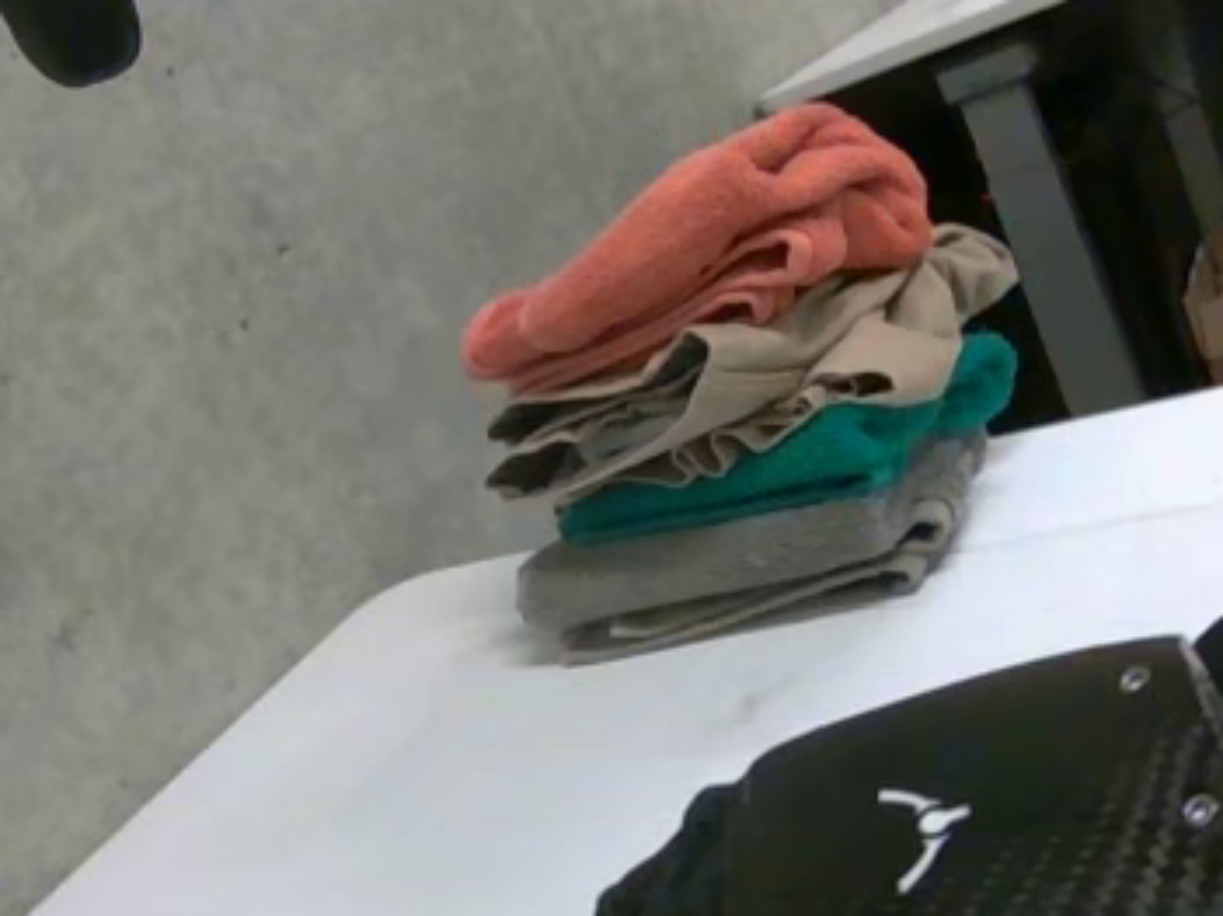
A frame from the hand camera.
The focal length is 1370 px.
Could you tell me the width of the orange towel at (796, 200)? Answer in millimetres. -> 68 millimetres
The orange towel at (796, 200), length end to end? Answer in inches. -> 9.3 inches
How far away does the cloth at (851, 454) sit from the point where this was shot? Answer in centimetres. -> 58.3 centimetres
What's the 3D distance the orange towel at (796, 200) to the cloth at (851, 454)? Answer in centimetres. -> 11.7 centimetres
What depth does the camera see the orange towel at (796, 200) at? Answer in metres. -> 0.612 metres
